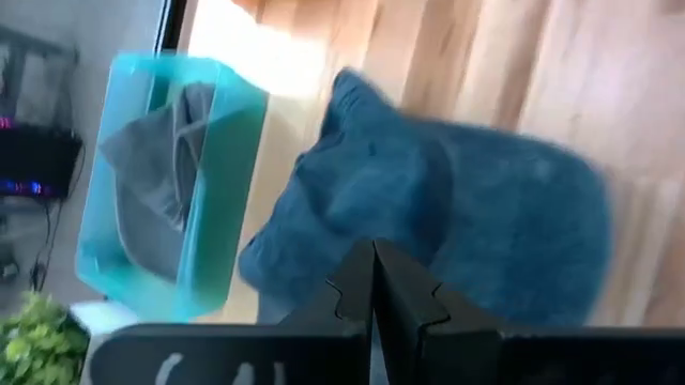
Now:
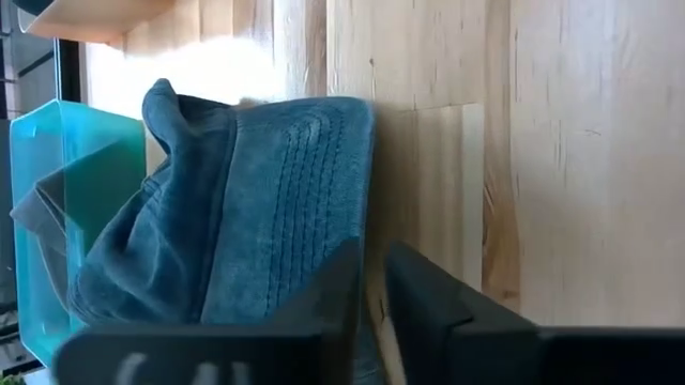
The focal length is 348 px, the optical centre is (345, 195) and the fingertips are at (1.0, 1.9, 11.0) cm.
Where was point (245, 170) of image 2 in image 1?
[474, 186]
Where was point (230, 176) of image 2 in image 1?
[457, 187]
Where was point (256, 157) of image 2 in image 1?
[484, 178]
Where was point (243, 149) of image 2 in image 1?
[465, 166]
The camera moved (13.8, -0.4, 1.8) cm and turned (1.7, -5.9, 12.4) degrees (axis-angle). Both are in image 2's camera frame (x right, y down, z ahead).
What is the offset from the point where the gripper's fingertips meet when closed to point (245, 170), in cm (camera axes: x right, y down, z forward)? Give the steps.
In image 1: (474, 186)
Lens distortion: small
Corrected for the turn = (474, 186) rotated by (-1.7, 5.9, -12.4) degrees = (512, 163)
Shift in x = 512 − 245 = 267 px
Pixels from centre = 512 − 345 = 167 px
Depth = (focal length × move right − pixels from centre × move ahead) / shift = (348 × 13.8 − 167 × 1.8) / 267 = (4802.4 − 300.6) / 267 = 4501.8 / 267 = 16.9 cm
Right of the camera = (x − centre x) × depth / focal length = (245 − 345) × 16.9 / 348 = -4.9 cm
Down from the camera = (y − centre y) × depth / focal length = (170 − 195) × 16.9 / 348 = -1.2 cm
From the fingertips = (right, down, depth) − fingertips = (-4.9, -1.2, 16.9) − (1.0, 1.9, 11.0) = (-5.9, -3.1, 5.9) cm
Between the fingers? no
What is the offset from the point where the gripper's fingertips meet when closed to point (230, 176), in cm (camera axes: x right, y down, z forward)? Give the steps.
In image 1: (457, 187)
Lens distortion: small
Corrected for the turn = (457, 187) rotated by (-1.7, 5.9, -12.4) degrees = (494, 168)
Shift in x = 494 − 230 = 264 px
Pixels from centre = 494 − 345 = 149 px
Depth = (focal length × move right − pixels from centre × move ahead) / shift = (348 × 13.8 − 149 × 1.8) / 264 = (4802.4 − 268.2) / 264 = 4534.2 / 264 = 17.2 cm
Right of the camera = (x − centre x) × depth / focal length = (230 − 345) × 17.2 / 348 = -5.7 cm
Down from the camera = (y − centre y) × depth / focal length = (176 − 195) × 17.2 / 348 = -0.9 cm
From the fingertips = (right, down, depth) − fingertips = (-5.7, -0.9, 17.2) − (1.0, 1.9, 11.0) = (-6.7, -2.8, 6.2) cm
Between the fingers? no
